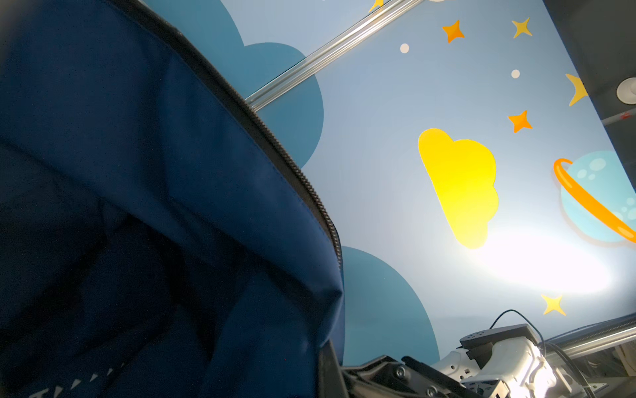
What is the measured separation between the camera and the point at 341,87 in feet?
2.295

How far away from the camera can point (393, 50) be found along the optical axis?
2.184 ft

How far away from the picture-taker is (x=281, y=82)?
704mm

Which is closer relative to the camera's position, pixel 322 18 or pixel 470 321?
pixel 322 18

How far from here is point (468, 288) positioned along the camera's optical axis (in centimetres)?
66.9

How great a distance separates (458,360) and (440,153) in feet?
1.658

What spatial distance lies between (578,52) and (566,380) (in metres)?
0.744

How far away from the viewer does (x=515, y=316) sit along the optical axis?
2.128ft

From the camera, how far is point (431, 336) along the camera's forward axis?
697 mm

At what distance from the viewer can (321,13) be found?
55.9cm

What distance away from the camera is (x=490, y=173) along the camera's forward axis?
64.0 centimetres

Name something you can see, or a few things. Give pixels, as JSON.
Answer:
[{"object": "jacket", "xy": [137, 172]}]

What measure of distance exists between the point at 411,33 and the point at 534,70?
0.341 m

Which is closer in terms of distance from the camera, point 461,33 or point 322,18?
point 322,18

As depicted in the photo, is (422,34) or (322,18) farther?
(422,34)

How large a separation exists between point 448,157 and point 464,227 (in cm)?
19.7

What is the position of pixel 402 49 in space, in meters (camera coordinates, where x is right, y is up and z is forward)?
(0.267, 0.474, 0.661)

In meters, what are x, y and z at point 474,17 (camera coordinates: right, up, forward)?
(0.451, 0.530, 0.624)
